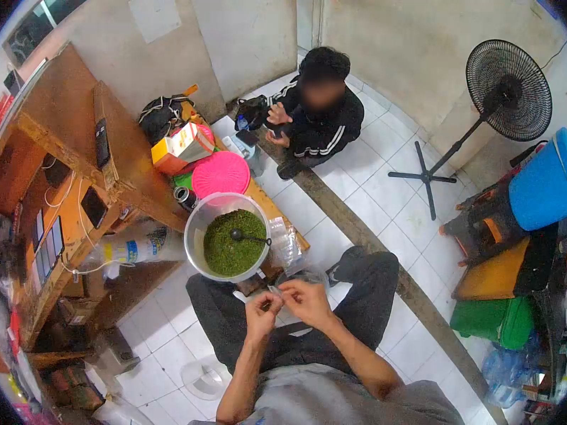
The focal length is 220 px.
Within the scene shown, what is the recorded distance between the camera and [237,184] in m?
0.88

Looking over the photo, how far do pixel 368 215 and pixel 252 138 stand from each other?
36.22 inches

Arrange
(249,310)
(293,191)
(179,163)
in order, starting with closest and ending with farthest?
(249,310) < (179,163) < (293,191)

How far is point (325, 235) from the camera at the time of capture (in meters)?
1.24

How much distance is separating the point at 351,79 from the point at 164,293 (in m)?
2.20

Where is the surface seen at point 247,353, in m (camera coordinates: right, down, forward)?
(-0.076, 0.295, 0.384)

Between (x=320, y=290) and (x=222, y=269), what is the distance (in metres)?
0.35

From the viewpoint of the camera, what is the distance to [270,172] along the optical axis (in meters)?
1.46

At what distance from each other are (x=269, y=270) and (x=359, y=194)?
86.3 centimetres

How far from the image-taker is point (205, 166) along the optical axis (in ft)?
2.93

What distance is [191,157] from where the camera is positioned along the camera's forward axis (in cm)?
82.9

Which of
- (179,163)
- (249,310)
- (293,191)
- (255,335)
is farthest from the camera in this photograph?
(293,191)

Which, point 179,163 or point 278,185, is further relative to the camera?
point 278,185

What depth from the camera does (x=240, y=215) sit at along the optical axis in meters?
0.71

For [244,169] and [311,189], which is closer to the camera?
[244,169]

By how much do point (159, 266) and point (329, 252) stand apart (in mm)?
973

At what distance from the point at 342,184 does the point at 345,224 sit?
28.7 centimetres

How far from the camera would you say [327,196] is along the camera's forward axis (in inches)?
53.91

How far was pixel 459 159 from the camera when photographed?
1294 mm

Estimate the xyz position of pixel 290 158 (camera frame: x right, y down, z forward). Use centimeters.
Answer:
(4.0, -31.8, 125.7)

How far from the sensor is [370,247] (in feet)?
3.95

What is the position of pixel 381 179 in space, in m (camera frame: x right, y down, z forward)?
(0.683, -0.230, 1.399)
